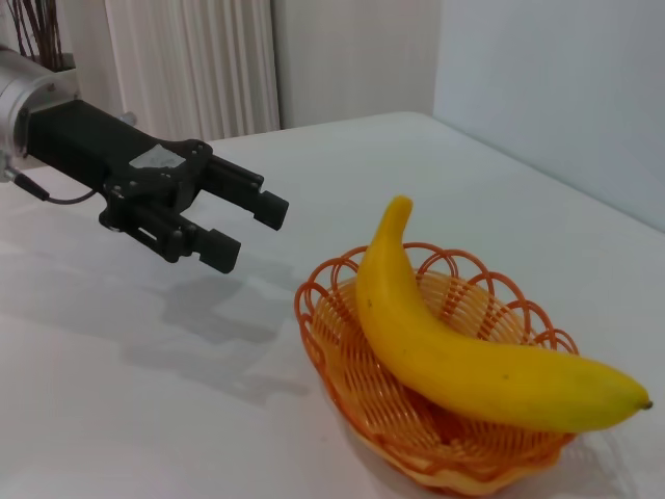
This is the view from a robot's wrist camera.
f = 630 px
Let me know the depth of the spot at pixel column 367, row 153. Measure in cm. -> Around 67.6 centimetres
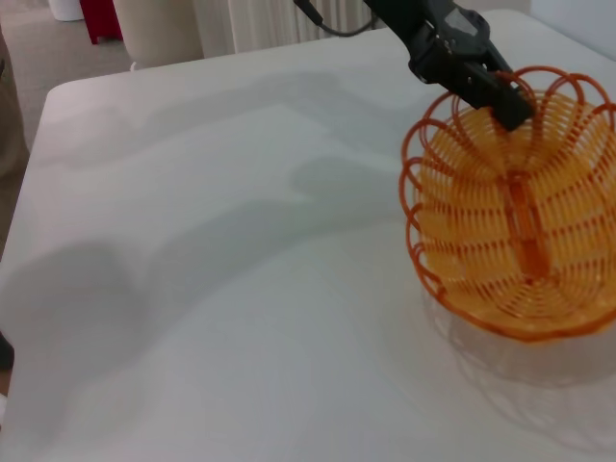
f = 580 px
Let me know the depth of the spot at pixel column 236, row 40. Measure in cm. -> Around 179.4 centimetres
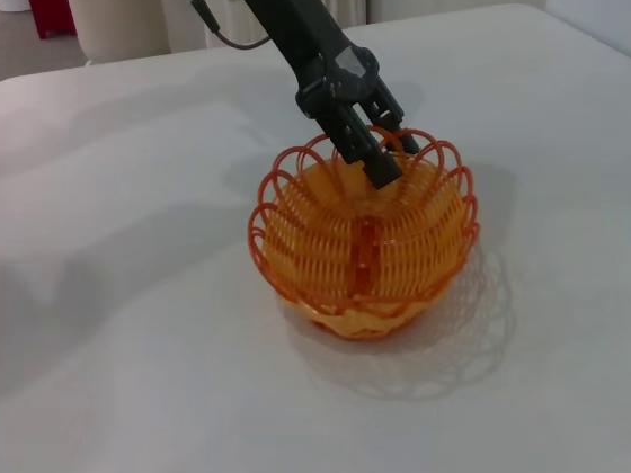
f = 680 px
Let me know the depth of the spot at pixel column 560, row 232. Measure in cm. -> Around 41.7 centimetres
